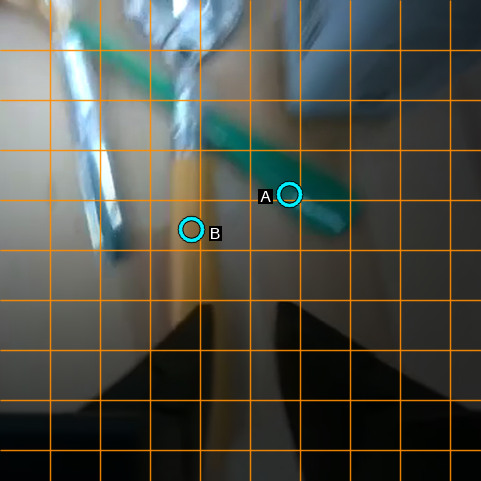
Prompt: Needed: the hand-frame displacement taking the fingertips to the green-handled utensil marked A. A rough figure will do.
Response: Right: 0.02 m, up: 0.02 m, forward: 0.04 m.

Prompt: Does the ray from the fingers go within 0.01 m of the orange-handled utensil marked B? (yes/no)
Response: No.

